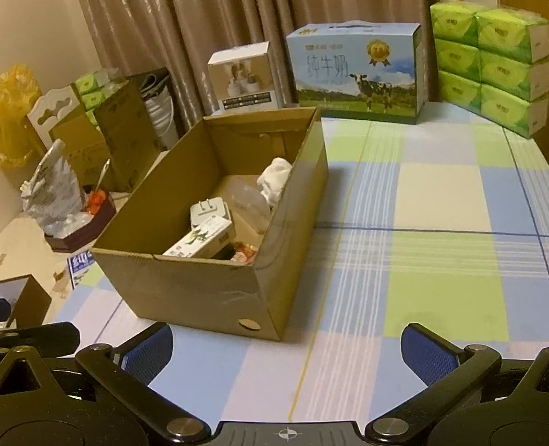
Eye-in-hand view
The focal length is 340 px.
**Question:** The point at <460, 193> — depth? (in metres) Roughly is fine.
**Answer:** I'd say 0.50 metres.

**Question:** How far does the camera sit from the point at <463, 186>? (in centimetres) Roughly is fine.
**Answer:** 51 centimetres from the camera.

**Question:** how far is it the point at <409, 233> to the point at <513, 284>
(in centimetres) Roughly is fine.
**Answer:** Roughly 16 centimetres in a straight line.

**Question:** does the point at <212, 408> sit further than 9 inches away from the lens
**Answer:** Yes.

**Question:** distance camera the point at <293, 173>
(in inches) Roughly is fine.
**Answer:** Close to 16 inches.

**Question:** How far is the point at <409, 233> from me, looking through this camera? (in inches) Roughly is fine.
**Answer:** 18 inches from the camera.

